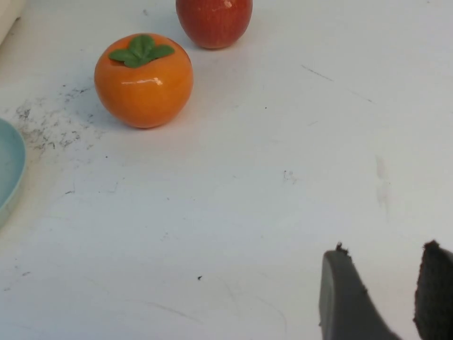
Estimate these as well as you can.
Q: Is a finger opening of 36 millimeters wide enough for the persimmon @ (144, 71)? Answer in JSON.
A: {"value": false}
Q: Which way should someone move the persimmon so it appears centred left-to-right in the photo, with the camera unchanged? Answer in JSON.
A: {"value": "right"}
